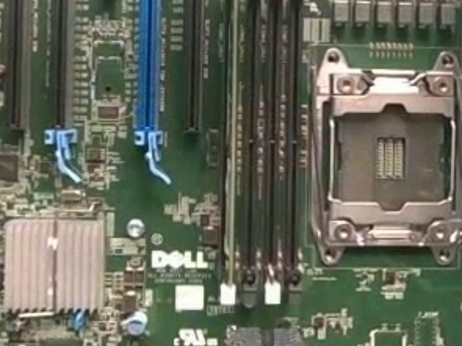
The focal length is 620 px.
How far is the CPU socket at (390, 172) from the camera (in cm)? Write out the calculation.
Real span: about 8.4 cm
Opposite edges: (390, 71), (390, 246)
Span in pixels = 246 - 71 = 175 px
Depth = focal length * real span / span in pixels = 620 * 8.4 / 175 = 29.8 cm
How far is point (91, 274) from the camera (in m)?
0.286
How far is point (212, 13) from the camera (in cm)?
29.7
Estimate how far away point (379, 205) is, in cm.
29.6
